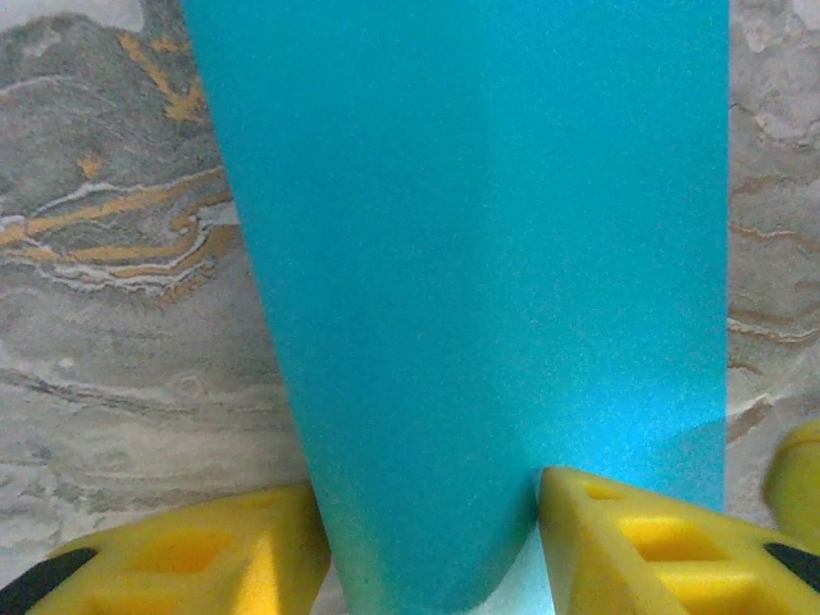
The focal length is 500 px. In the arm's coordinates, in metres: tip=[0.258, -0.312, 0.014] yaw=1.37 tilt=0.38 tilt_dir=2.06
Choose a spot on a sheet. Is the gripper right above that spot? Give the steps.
Sheet: pixel (487, 256)
Going straight down, the gripper lands at: (423, 497)
Offset right in the image ~ 0.009 m
Offset up in the image ~ 0.045 m
Image right, in the arm's axes = (cos(yaw), sin(yaw)) = (cos(1.37), sin(1.37)) = (0.199, 0.980)
Image up, in the arm's axes = (-sin(yaw), cos(yaw)) = (-0.980, 0.199)
Move = offset right * image right + offset up * image up = 0.009 * (0.199, 0.980) + 0.045 * (-0.980, 0.199) = (-0.042, 0.018) m
Goal = tip + move = (0.258, -0.312) + (-0.042, 0.018) = (0.216, -0.294) m
Length of the move = sqrt((-0.042)**2 + 0.018**2) = 0.046 m
Lined up (within 0.02 m)? 0.046 >= 0.02, so no
